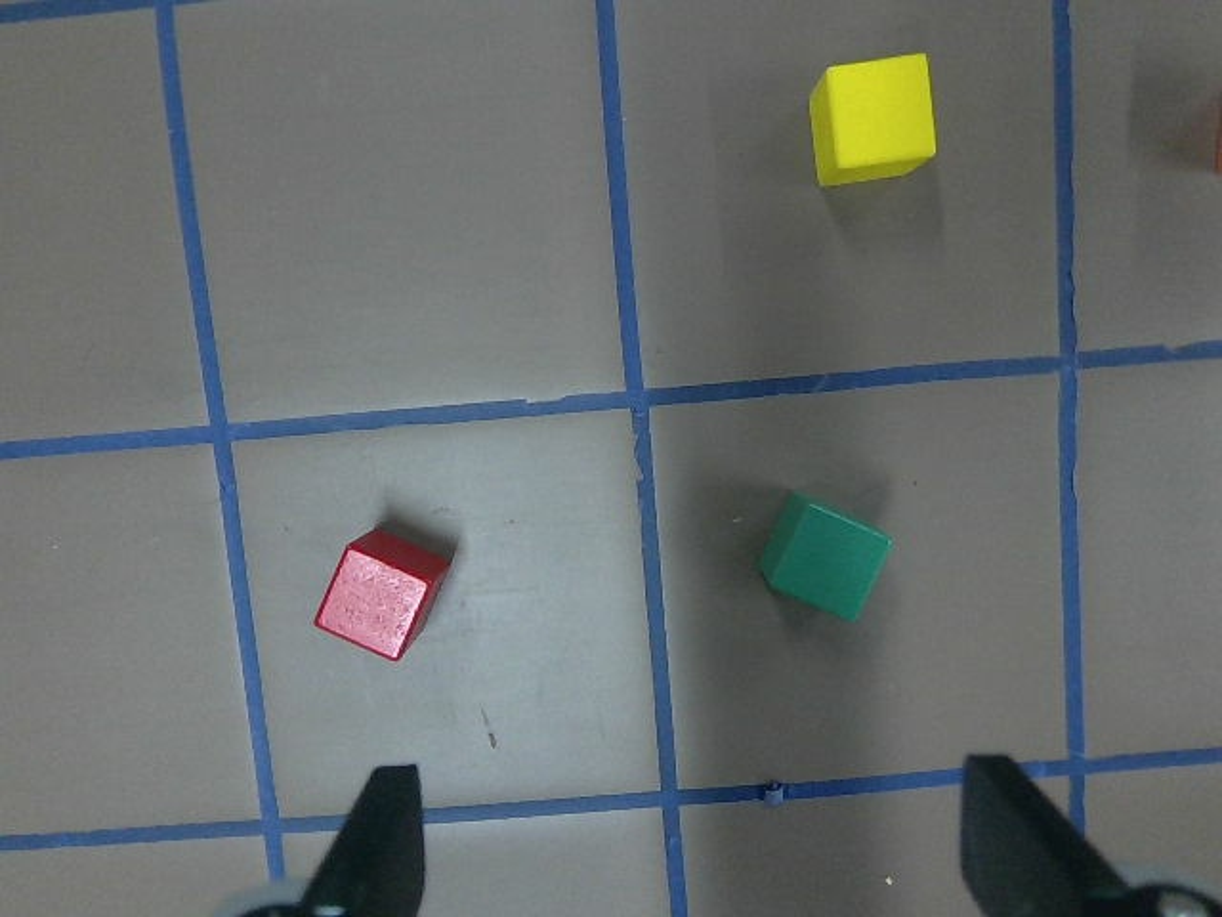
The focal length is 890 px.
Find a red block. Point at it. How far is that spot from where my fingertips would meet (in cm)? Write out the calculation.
Where the fingertips would meet: pixel (684, 779), depth ≈ 16.0 cm
Red block: pixel (384, 587), depth ≈ 46.3 cm
Ahead = object depth − fingertip depth = 46.3 − 16.0 = 30.3 cm
Right of the fingertips ≈ -13.3 cm
Down from the fingertips ≈ 0.8 cm
Straight-line distance = √(ahead² + right² + down²) = √(30.3² + (-13.3)² + 0.8²) = 33.1 cm
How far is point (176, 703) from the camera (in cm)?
52.4
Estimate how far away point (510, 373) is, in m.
0.498
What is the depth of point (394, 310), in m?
0.495
